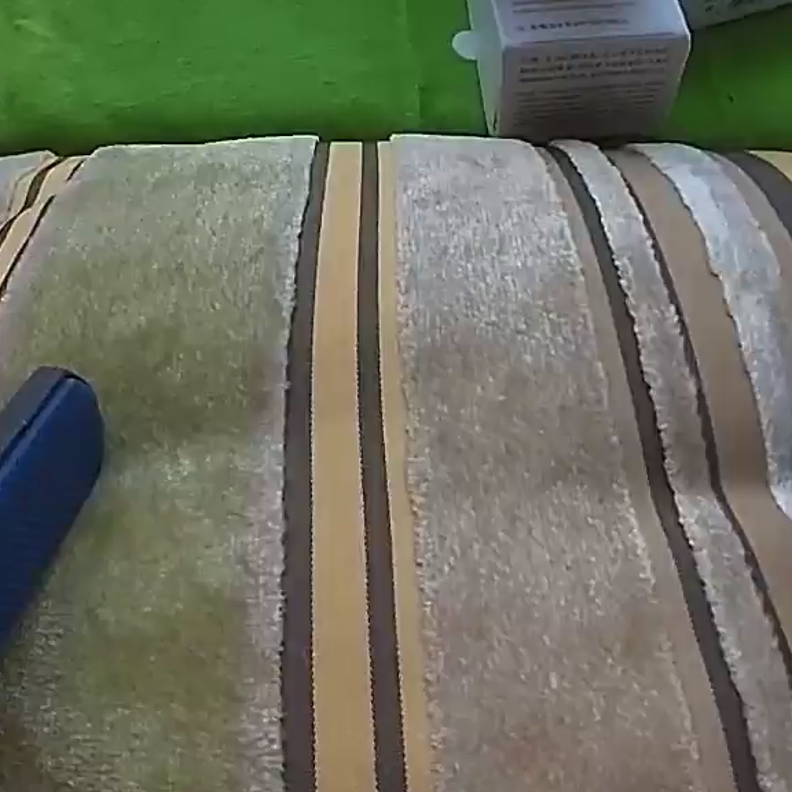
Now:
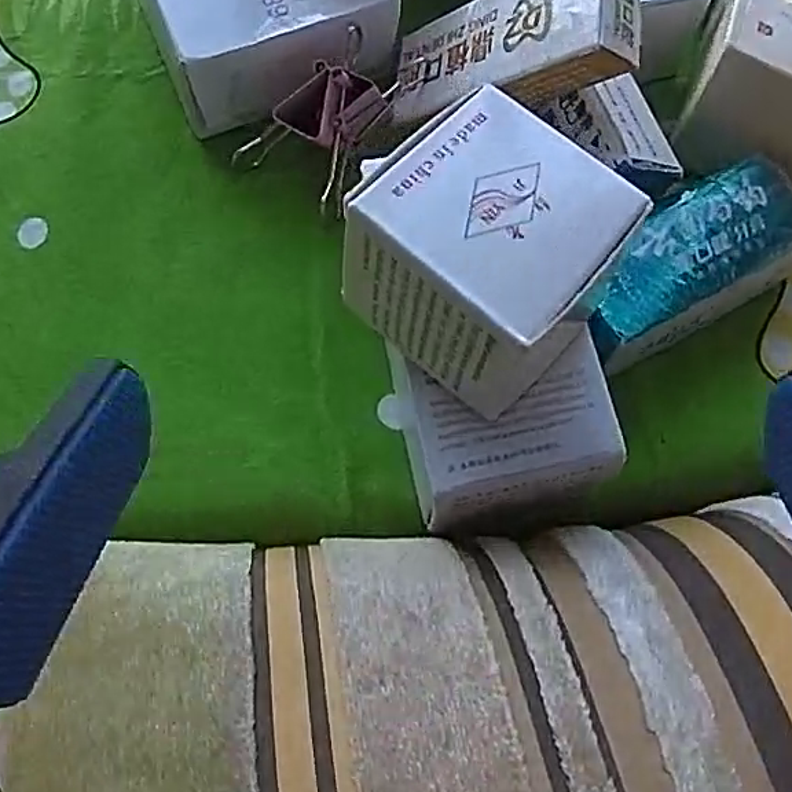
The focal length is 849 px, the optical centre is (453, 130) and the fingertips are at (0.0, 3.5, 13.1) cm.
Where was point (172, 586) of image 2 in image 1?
[236, 145]
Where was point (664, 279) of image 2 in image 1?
out of view
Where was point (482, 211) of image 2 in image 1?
out of view
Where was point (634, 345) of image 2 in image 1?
out of view
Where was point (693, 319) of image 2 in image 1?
out of view
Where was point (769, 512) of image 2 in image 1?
out of view
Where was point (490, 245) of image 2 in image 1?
out of view
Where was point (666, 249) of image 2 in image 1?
out of view
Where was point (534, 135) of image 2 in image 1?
out of view
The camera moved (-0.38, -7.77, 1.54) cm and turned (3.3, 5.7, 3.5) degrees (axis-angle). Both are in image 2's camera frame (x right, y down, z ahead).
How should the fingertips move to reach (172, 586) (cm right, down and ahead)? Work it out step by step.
Match in image 1: (236, 145)
Lens distortion: too large to triangulate
Estimated depth ≈ 14.4 cm
Right of the camera ≈ -5.6 cm
Down from the camera ≈ 9.0 cm
Offset = (right, down, depth) - fingertips = (-5.6, 9.0, 14.4) - (0.0, 3.5, 13.1) = (-5.6, 5.5, 1.3) cm
Would the fingertips close on that exact spot? no
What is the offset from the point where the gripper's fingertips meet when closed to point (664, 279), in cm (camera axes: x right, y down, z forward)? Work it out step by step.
Match in image 1: out of view, so can't triangulate
Estimated depth ≈ 19.7 cm
Right of the camera ≈ 5.1 cm
Down from the camera ≈ 3.6 cm
Offset = (right, down, depth) - fingertips = (5.1, 3.6, 19.7) - (0.0, 3.5, 13.1) = (5.1, 0.1, 6.6) cm
Would the fingertips close on that exact spot? no
